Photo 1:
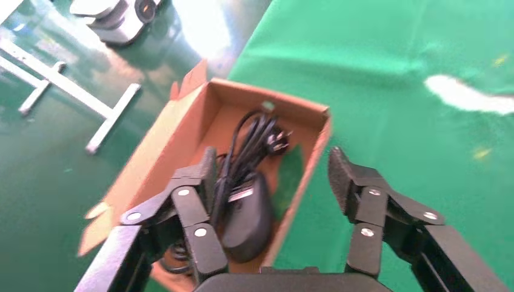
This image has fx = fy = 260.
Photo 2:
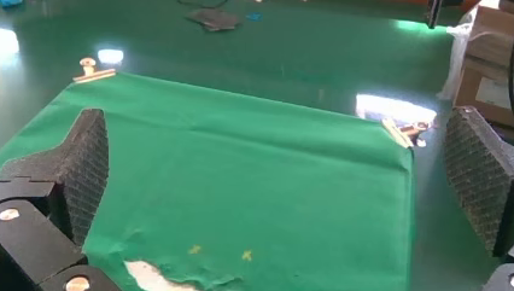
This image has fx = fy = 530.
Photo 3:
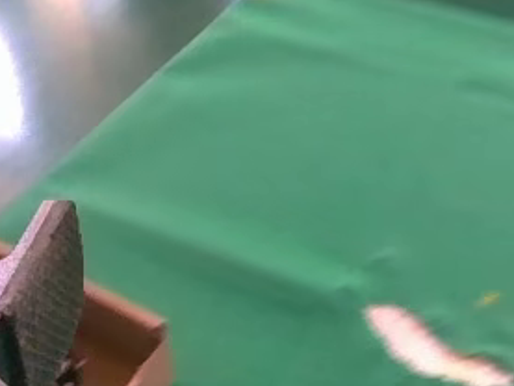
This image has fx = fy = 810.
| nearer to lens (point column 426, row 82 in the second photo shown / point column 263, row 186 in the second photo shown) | point column 263, row 186 in the second photo shown |
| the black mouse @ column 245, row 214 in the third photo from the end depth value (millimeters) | 295 |
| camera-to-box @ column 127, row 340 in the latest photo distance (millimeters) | 487 |
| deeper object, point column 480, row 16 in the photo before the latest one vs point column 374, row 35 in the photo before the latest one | point column 374, row 35 in the photo before the latest one |
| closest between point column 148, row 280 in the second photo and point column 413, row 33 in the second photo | point column 148, row 280 in the second photo |
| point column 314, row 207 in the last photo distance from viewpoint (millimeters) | 600 |
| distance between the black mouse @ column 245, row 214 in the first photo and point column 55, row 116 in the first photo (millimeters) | 480 |
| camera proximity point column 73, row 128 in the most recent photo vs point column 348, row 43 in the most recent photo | point column 348, row 43 in the most recent photo |
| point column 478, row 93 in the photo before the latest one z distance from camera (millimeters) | 1975 |
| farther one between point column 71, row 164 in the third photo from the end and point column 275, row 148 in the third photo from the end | point column 71, row 164 in the third photo from the end |
